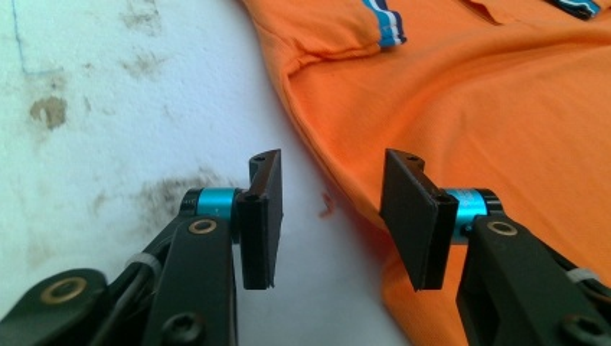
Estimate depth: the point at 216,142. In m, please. Roughly 0.131 m
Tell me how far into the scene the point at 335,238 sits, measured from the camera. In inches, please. Roughly 4.7 in
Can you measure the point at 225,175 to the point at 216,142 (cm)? Roughly 1.7 cm
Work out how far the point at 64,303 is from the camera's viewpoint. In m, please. Roughly 0.052 m
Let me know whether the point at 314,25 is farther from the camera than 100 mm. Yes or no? Yes
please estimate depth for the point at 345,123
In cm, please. Roughly 14.7 cm
